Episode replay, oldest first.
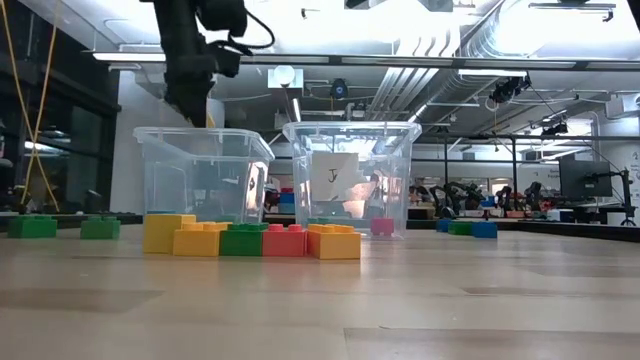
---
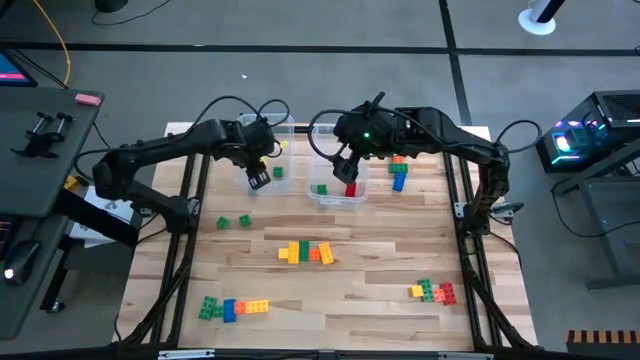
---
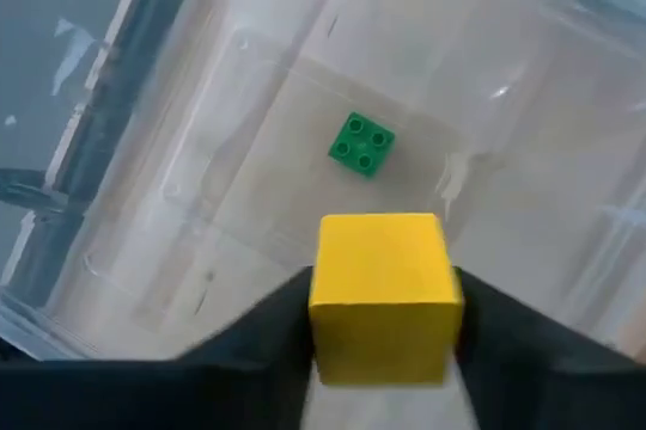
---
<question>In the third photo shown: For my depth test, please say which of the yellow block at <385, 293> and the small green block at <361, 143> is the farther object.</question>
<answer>As for the yellow block at <385, 293> and the small green block at <361, 143>, the farther away is the small green block.</answer>
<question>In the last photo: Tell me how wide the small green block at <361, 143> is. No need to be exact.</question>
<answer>The small green block at <361, 143> has a width of 34 millimetres.</answer>
